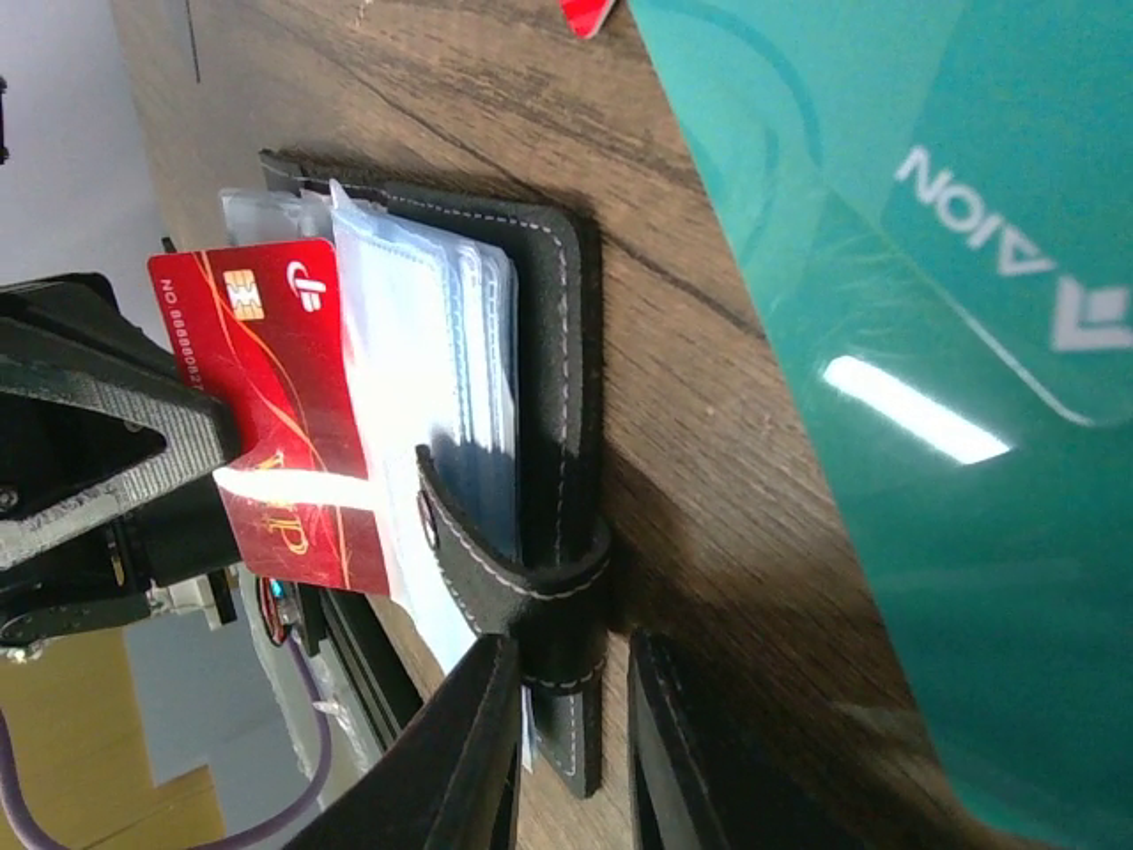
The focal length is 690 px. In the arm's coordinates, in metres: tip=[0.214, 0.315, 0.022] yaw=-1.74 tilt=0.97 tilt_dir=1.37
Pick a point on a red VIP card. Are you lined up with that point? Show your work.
Red VIP card: pixel (254, 323)
Going straight down, the gripper lands at: (574, 674)
Error right in the image ≈ -0.105 m
Error up in the image ≈ 0.029 m
Image right, in the arm's axes = (cos(yaw), sin(yaw)) = (cos(-1.74), sin(-1.74)) = (-0.168, -0.986)
Image up, in the arm's axes = (-sin(yaw), cos(yaw)) = (0.986, -0.168)
Move = error right × image right + error up × image up = -0.105 × (-0.168, -0.986) + 0.029 × (0.986, -0.168) = (0.046, 0.099) m
Target = tip + move = (0.214, 0.315) + (0.046, 0.099) = (0.260, 0.414) m
Distance to move = √(0.046² + 0.099²) = 0.109 m
Lined up (within 0.02 m)? 0.109 ≥ 0.02, so no
